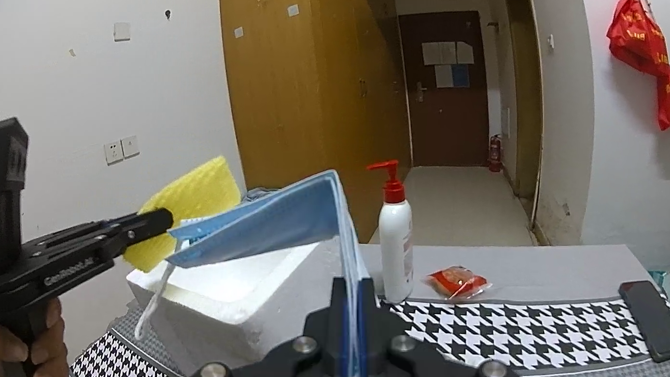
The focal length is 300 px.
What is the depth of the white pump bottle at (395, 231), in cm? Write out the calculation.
Actual size ~ 4.6 cm
Edges: (378, 233), (412, 230)
Size in pixels = sqrt((412 - 378)**2 + (233 - 230)**2) = 34 px
Distance = focal length * actual size / size in pixels = 300 * 4.6 / 34 = 40.6 cm
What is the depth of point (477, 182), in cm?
307.2
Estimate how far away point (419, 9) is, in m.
3.08
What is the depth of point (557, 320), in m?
0.31
